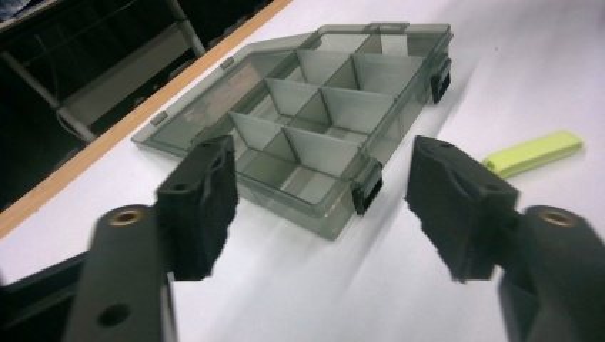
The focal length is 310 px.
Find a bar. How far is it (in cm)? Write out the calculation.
Pixel: (535, 153)
Endpoints: (528, 141), (537, 167)
Span in the image = √((537 - 528)² + (167 - 141)²) = 28 px
True span ≈ 1.6 cm
Depth = focal length · true span / span in the image = 310 · 1.6 / 28 = 17.7 cm
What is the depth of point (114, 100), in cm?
157.2
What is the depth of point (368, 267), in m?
0.18
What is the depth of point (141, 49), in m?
1.66
